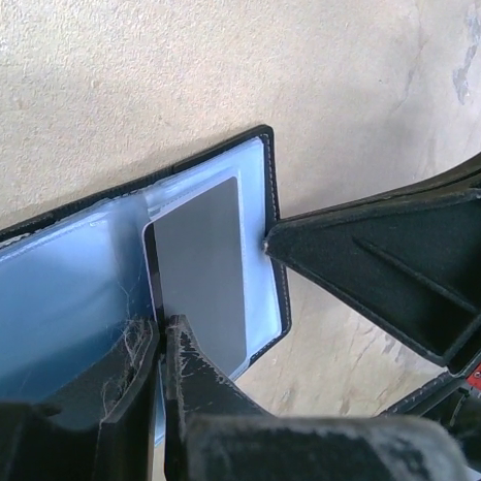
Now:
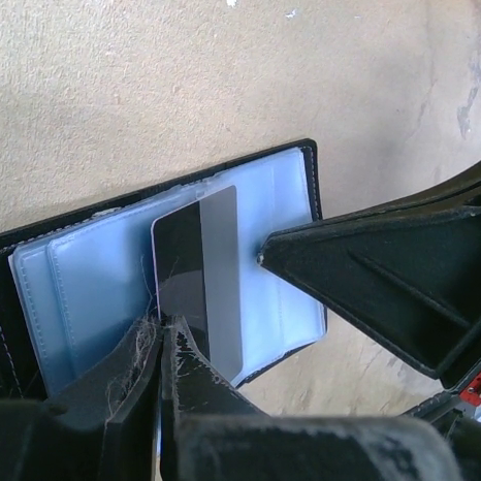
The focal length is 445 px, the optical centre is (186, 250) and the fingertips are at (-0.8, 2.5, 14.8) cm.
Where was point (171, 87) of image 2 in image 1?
[89, 82]
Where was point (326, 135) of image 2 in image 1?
[293, 117]
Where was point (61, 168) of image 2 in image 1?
out of view
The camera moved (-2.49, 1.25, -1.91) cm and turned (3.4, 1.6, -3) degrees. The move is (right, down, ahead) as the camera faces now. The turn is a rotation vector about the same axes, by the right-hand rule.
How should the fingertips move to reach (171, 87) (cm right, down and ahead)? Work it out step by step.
In image 1: (89, 82)
Lens distortion: small
Without the rotation = (89, 82) rotated by (-3.4, -1.6, 3) degrees = (86, 106)
Shift in x = 86 - 171 = -85 px
Pixels from centre = 86 - 186 = -100 px
Depth = (focal length · move right - pixels from centre · move ahead) / shift = (445 · (-2.49) - (-100) · (-1.91)) / (-85) = (-1108.05 - 191) / (-85) = -1299.05 / (-85) = 15.3 cm
Right of the camera = (x - centre x) · depth / focal length = (171 - 186) · 15.3 / 445 = -0.5 cm
Down from the camera = (y - centre y) · depth / focal length = (87 - 250) · 15.3 / 445 = -5.6 cm
From the fingertips = (right, down, depth) - fingertips = (-0.5, -5.6, 15.3) - (-0.8, 2.5, 14.8) = (0.3, -8.1, 0.5) cm
Between the fingers? no
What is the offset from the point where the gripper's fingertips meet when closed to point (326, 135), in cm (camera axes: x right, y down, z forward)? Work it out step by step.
In image 1: (293, 117)
Lens distortion: small
Without the rotation = (293, 117) rotated by (-3.4, -1.6, 3) degrees = (284, 151)
Shift in x = 284 - 326 = -42 px
Pixels from centre = 284 - 186 = 98 px
Depth = (focal length · move right - pixels from centre · move ahead) / shift = (445 · (-2.49) - 98 · (-1.91)) / (-42) = (-1108.05 - (-187.18)) / (-42) = -920.87 / (-42) = 21.9 cm
Right of the camera = (x - centre x) · depth / focal length = (326 - 186) · 21.9 / 445 = 6.9 cm
Down from the camera = (y - centre y) · depth / focal length = (135 - 250) · 21.9 / 445 = -5.7 cm
From the fingertips = (right, down, depth) - fingertips = (6.9, -5.7, 21.9) - (-0.8, 2.5, 14.8) = (7.7, -8.2, 7.1) cm
Between the fingers? no
